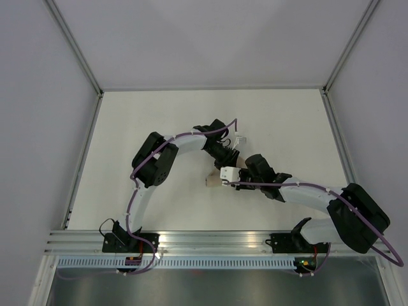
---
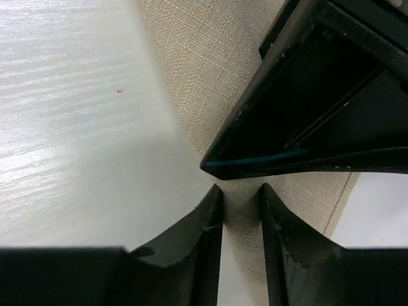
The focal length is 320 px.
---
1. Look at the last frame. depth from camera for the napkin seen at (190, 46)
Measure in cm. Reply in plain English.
That's 13.2cm.
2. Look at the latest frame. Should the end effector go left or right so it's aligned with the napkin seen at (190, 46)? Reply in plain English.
left
